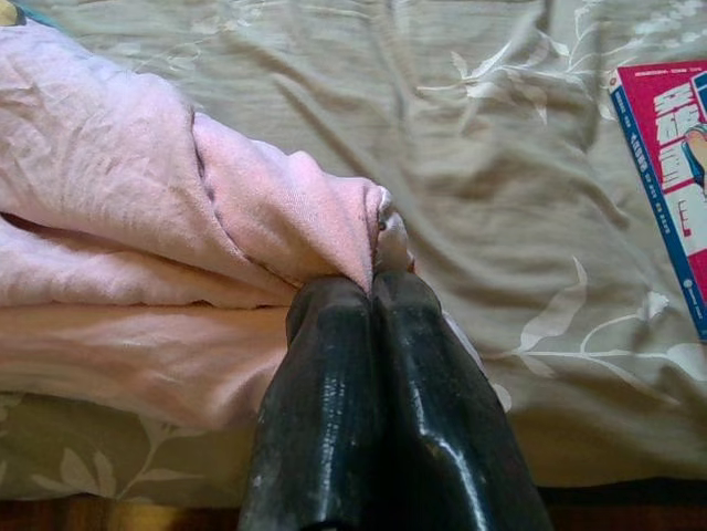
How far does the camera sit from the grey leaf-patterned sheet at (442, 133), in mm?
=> around 326 millimetres
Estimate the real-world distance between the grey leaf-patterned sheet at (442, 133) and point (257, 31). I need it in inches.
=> around 7.1 inches
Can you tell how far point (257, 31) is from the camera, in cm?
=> around 36.8 centimetres
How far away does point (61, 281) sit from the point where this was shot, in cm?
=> around 13.4 centimetres
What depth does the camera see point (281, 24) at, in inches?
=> around 14.5 inches
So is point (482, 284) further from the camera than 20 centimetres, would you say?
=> yes
